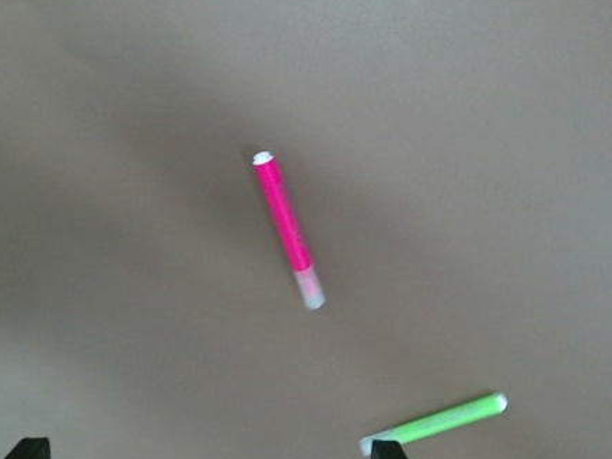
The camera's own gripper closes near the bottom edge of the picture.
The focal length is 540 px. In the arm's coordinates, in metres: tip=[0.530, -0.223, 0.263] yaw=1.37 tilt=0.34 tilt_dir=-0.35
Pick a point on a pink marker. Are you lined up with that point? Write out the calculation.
Pink marker: at (265, 164)
Where the gripper would land: (250, 180)
Offset right in the image ≈ 0.011 m
Offset up in the image ≈ 0.016 m
Image right, in the arm's axes = (cos(yaw), sin(yaw)) = (cos(1.37), sin(1.37)) = (0.199, 0.980)
Image up, in the arm's axes = (-sin(yaw), cos(yaw)) = (-0.980, 0.199)
Move = offset right × image right + offset up × image up = 0.011 × (0.199, 0.980) + 0.016 × (-0.980, 0.199) = (-0.013, 0.014) m
Target = tip + move = (0.530, -0.223) + (-0.013, 0.014) = (0.517, -0.209) m
Distance to move = √((-0.013)² + 0.014²) = 0.019 m
Lined up (within 0.02 m)? 0.019 < 0.02, so yes
